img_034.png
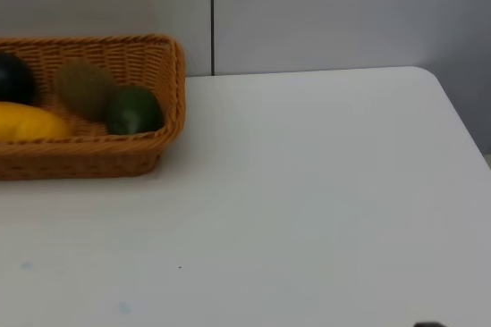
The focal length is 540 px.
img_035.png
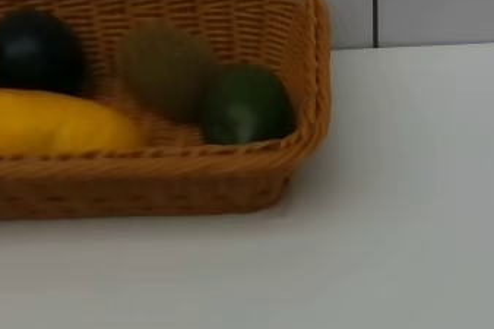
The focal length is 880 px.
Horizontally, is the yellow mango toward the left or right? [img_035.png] left
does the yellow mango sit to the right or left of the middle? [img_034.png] left
